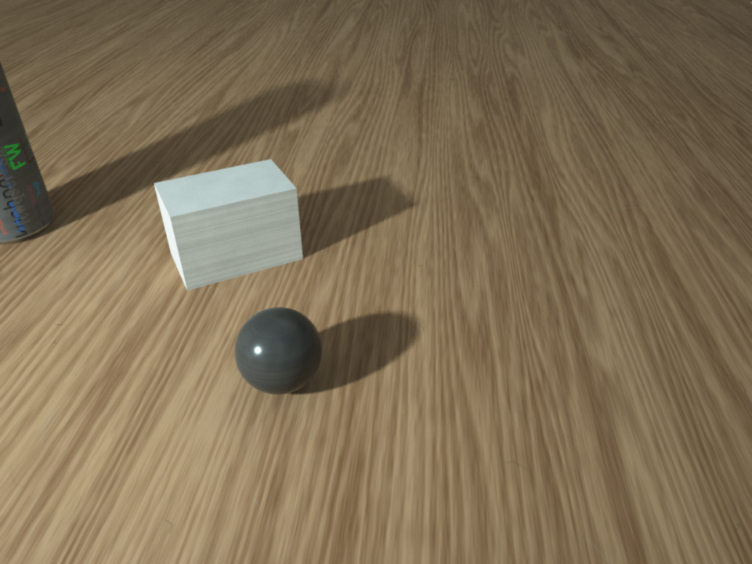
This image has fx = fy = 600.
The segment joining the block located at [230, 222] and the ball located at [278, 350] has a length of 10.9cm.
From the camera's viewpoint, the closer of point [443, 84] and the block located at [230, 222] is the block located at [230, 222].
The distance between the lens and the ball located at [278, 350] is 25.6cm.
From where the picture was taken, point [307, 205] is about 42.8cm away.
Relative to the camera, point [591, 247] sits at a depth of 38.2cm.
